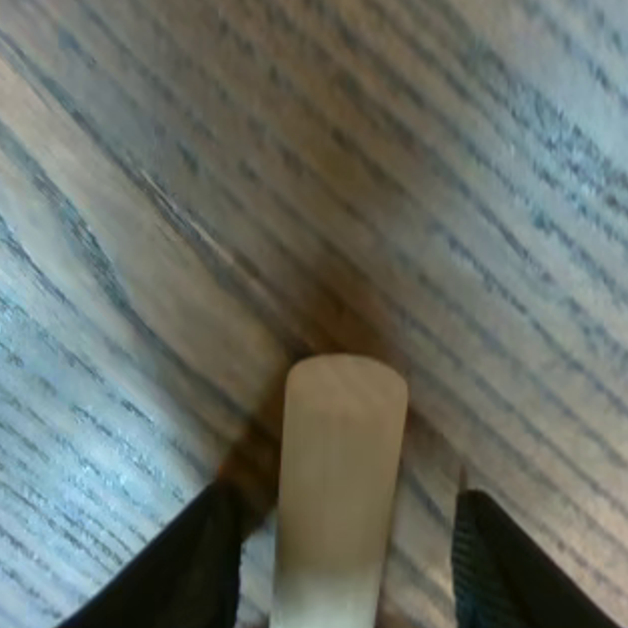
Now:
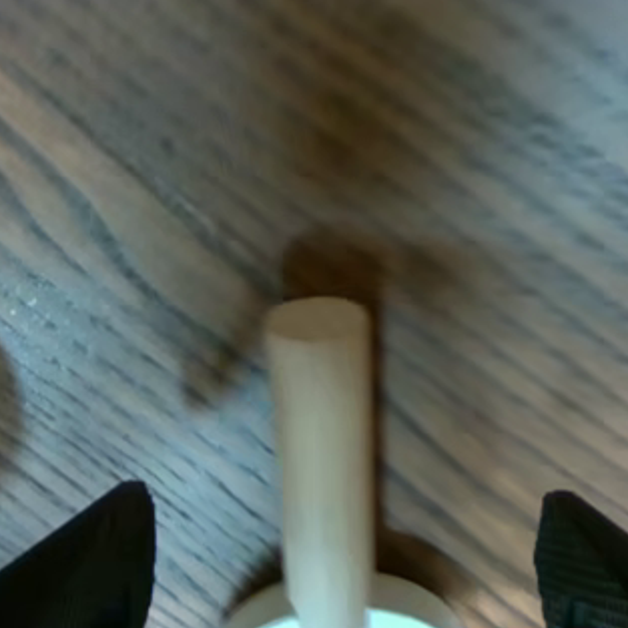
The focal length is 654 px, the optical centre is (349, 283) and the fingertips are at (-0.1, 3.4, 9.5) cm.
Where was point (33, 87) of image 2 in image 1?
[31, 72]
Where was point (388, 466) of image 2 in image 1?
[394, 546]
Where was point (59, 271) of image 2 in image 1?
[34, 296]
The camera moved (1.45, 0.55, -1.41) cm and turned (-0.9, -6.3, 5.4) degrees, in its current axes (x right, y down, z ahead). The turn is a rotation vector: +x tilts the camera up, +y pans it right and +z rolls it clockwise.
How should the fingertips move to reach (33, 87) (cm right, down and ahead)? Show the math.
Same point in image 1: (31, 72)
Lens distortion: small
With the camera's turn undone = (31, 72) rotated by (0.9, 6.3, -5.4) degrees = (97, 97)
Shift in x = 97 - 33 = 64 px
Pixels from centre = 97 - 349 = -252 px
Depth = (focal length * move right - pixels from centre * move ahead) / shift = (654 * 1.45 - (-252) * (-1.41)) / 64 = (948.3 - 355.32) / 64 = 592.98 / 64 = 9.3 cm
Right of the camera = (x - centre x) * depth / focal length = (33 - 349) * 9.3 / 654 = -4.5 cm
Down from the camera = (y - centre y) * depth / focal length = (87 - 283) * 9.3 / 654 = -2.8 cm
Offset = (right, down, depth) - fingertips = (-4.5, -2.8, 9.3) - (-0.1, 3.4, 9.5) = (-4.4, -6.2, -0.2) cm
Between the fingers? no
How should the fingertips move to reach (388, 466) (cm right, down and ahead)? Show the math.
Same point in image 1: (394, 546)
Lens distortion: small
With the camera's turn undone = (394, 546) rotated by (0.9, 6.3, -5.4) degrees = (491, 529)
Shift in x = 491 - 388 = 103 px
Pixels from centre = 491 - 349 = 142 px
Depth = (focal length * move right - pixels from centre * move ahead) / shift = (654 * 1.45 - 142 * (-1.41)) / 103 = (948.3 - (-200.22)) / 103 = 1148.52 / 103 = 11.2 cm
Right of the camera = (x - centre x) * depth / focal length = (388 - 349) * 11.2 / 654 = 0.7 cm
Down from the camera = (y - centre y) * depth / focal length = (466 - 283) * 11.2 / 654 = 3.1 cm
Offset = (right, down, depth) - fingertips = (0.7, 3.1, 11.2) - (-0.1, 3.4, 9.5) = (0.8, -0.3, 1.7) cm
Between the fingers? no
